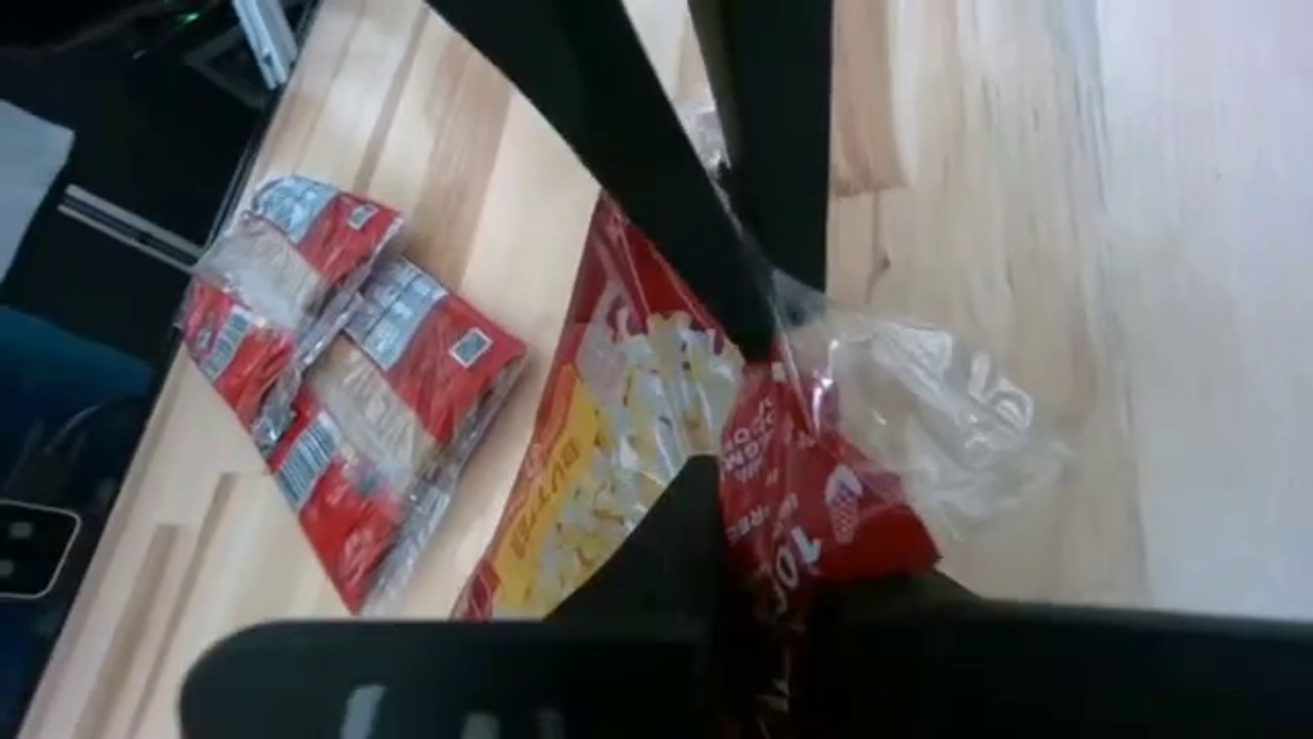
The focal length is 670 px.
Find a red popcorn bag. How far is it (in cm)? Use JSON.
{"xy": [284, 265], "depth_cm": 28.9}
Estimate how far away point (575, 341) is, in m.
0.134
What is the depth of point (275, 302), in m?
0.281
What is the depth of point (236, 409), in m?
0.270
